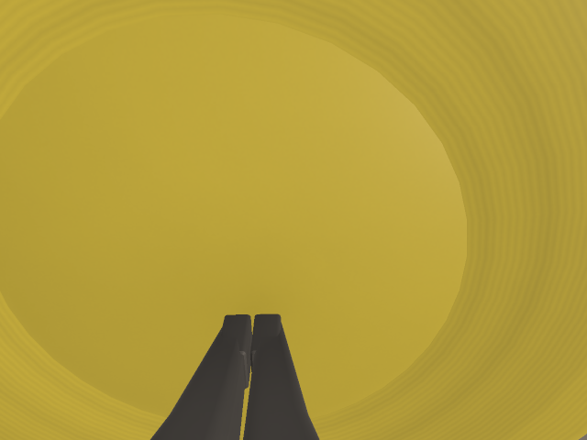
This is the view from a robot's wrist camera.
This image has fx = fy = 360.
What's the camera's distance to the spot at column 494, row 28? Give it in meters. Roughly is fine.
About 0.07 metres
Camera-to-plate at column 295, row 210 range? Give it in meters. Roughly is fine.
About 0.09 metres
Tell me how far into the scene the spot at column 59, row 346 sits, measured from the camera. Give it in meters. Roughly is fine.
About 0.11 metres
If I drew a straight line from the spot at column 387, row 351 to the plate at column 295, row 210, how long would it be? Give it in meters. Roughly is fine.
About 0.06 metres
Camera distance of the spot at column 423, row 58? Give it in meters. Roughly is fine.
About 0.07 metres
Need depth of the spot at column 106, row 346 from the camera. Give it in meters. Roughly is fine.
About 0.11 metres
